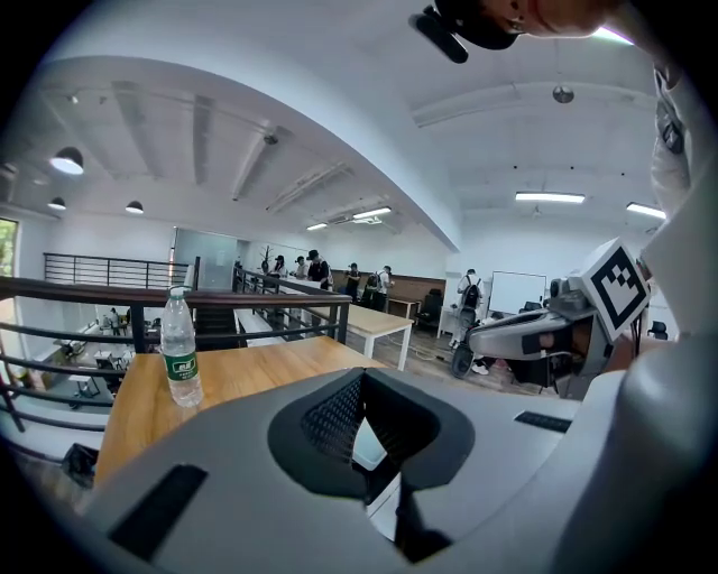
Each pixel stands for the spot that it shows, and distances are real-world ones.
As the crow flies, pixel (484, 252) to pixel (315, 168) is 4.35 m.
Comparing pixel (323, 181) with pixel (214, 223), the nearer to the camera is pixel (323, 181).
The depth at pixel (433, 359) is 2.50 m.
